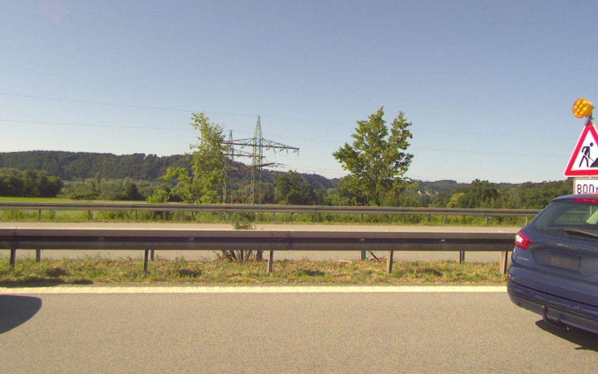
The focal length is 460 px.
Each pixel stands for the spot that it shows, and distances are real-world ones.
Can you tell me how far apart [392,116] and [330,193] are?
5936 mm

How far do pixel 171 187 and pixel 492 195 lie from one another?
17434mm

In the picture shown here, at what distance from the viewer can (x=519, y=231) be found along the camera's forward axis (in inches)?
203

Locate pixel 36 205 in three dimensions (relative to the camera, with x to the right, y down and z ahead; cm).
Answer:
(-1096, 73, 1838)

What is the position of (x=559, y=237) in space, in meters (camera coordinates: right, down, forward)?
(2.42, 0.45, 4.62)

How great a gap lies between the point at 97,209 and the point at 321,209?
1101 centimetres

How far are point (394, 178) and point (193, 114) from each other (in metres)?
11.6

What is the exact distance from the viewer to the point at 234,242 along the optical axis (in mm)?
6949

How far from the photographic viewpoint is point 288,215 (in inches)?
918

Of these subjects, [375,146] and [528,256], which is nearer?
[528,256]

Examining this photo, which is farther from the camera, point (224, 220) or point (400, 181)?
point (400, 181)

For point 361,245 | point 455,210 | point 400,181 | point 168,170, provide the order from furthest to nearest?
point 400,181 > point 168,170 > point 455,210 > point 361,245

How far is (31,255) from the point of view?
26.6 feet

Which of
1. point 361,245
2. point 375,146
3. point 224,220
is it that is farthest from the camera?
point 375,146

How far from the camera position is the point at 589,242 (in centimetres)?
441

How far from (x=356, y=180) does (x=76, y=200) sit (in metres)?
17.2

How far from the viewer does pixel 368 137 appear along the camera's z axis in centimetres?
2747

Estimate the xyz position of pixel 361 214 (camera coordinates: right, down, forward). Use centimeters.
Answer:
(305, 132, 2374)

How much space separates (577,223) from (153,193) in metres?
20.3

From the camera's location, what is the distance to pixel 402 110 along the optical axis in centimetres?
2814

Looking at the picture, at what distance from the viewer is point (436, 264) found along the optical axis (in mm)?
8262

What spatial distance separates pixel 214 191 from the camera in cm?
2608

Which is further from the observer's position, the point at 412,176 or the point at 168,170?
the point at 412,176
